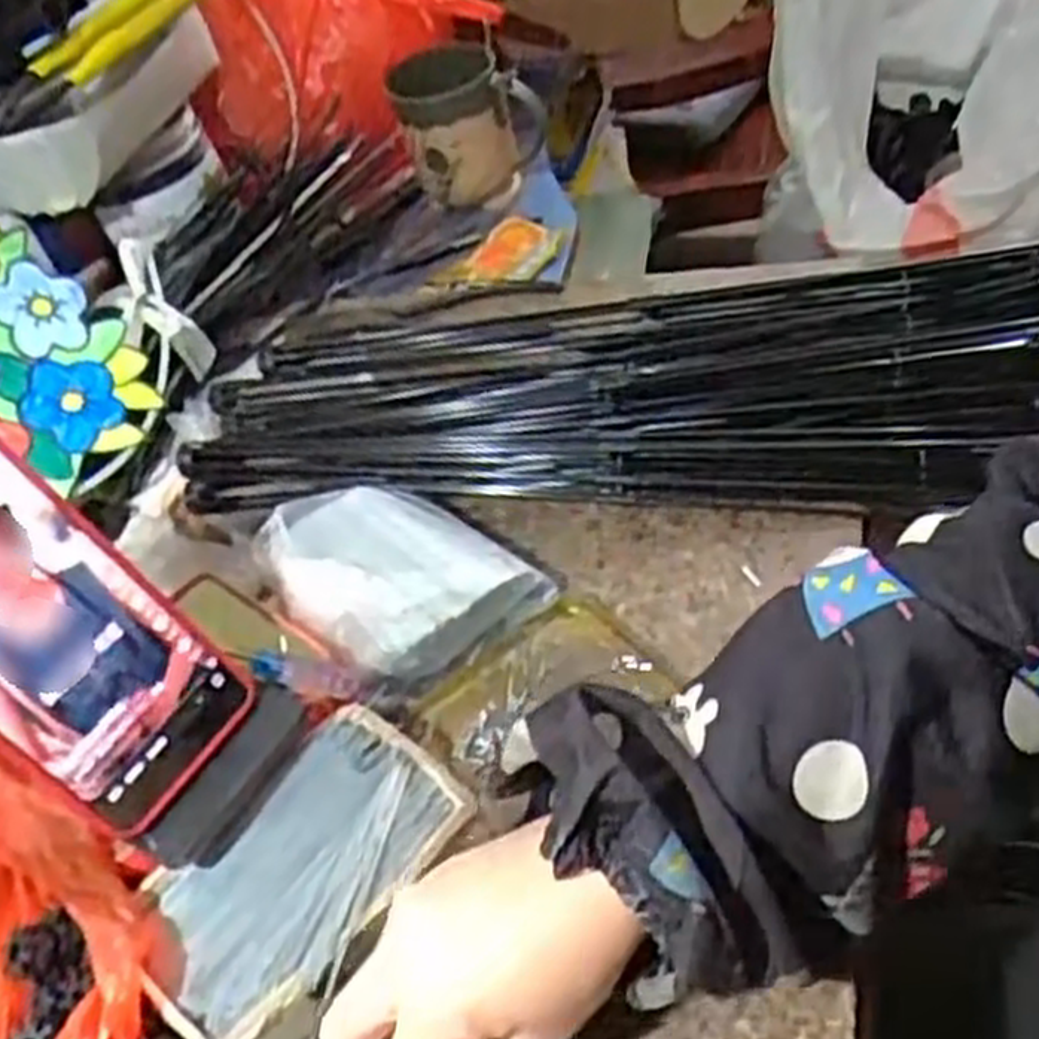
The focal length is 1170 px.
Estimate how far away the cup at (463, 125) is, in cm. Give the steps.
Edges: (432, 47), (492, 201)
Real span: about 12.3 cm
Apparent span = sqrt((492 - 432)^2 + (201 - 47)^2) = 165 px
Depth = focal length * real span / apparent span = 1170 * 12.3 / 165 = 87.2 cm
